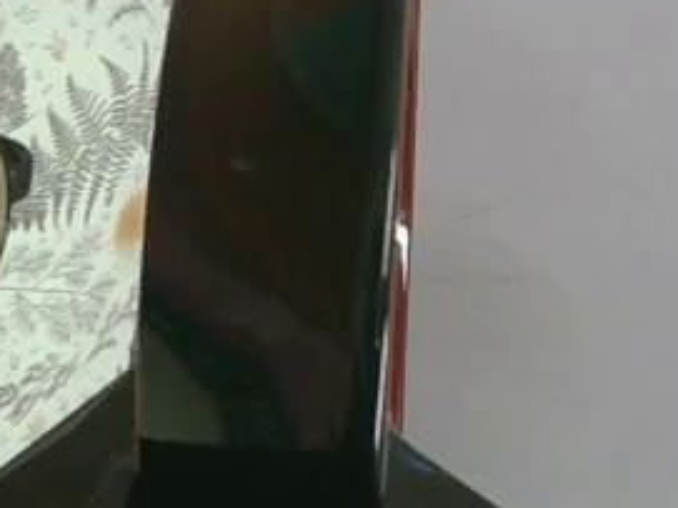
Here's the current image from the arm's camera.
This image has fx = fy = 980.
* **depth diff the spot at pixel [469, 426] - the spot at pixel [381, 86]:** 56.7 centimetres
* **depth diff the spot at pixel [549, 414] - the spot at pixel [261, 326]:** 54.2 centimetres
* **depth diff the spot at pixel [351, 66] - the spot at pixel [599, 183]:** -48.5 centimetres
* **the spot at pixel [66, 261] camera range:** 55.4 centimetres
